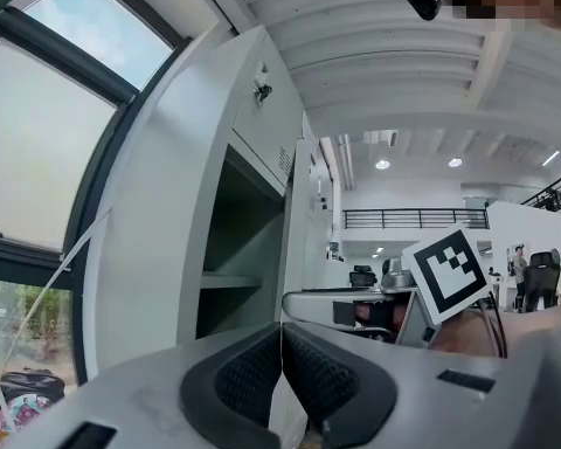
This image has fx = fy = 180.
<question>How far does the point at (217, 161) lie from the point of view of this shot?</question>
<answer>about 238 millimeters</answer>
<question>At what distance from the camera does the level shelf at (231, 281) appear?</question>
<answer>about 330 millimeters</answer>
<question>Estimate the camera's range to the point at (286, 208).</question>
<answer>about 465 millimeters</answer>
